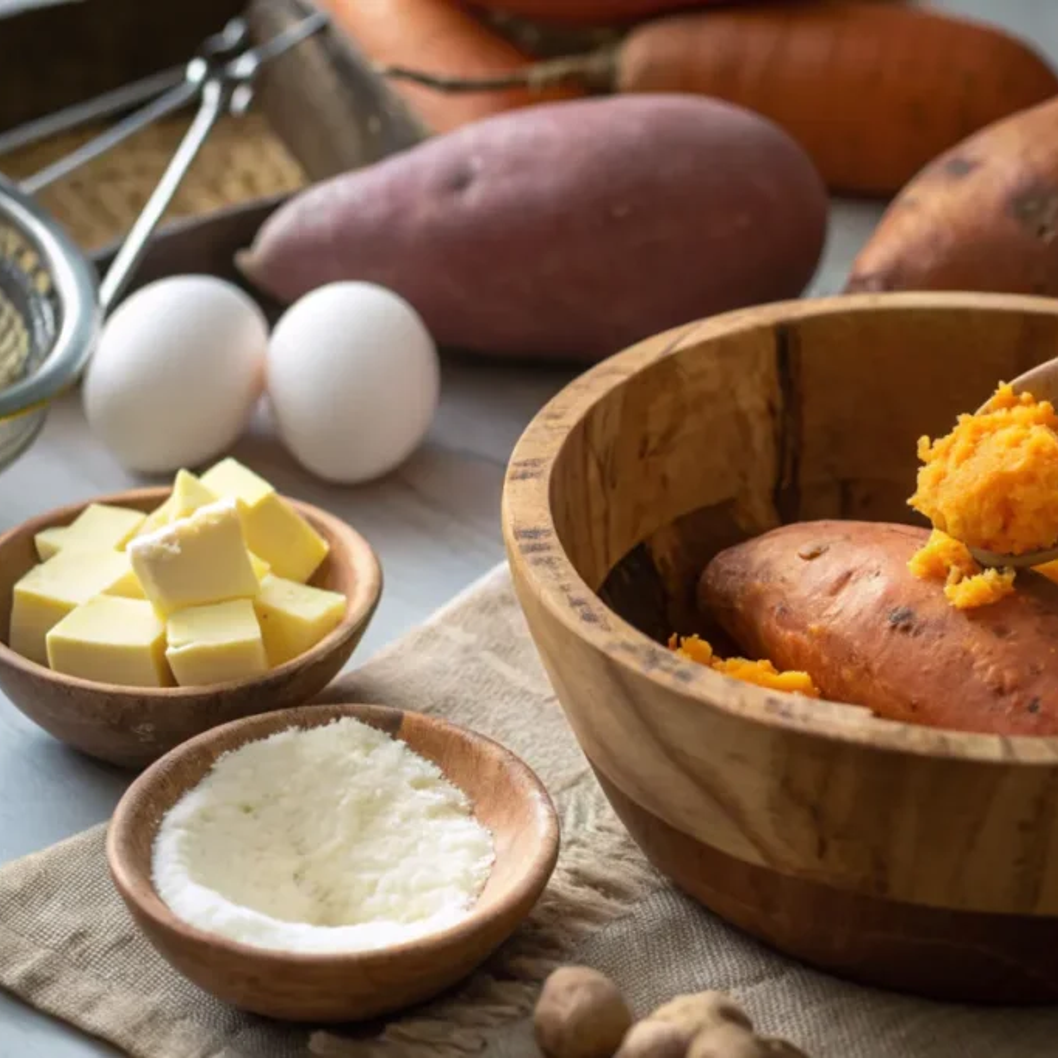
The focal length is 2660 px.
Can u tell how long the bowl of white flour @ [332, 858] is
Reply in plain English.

That's around 102 mm.

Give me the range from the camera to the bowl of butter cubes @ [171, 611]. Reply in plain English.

The camera is 679 mm from the bowl of butter cubes @ [171, 611].

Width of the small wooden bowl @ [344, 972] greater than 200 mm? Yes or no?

no

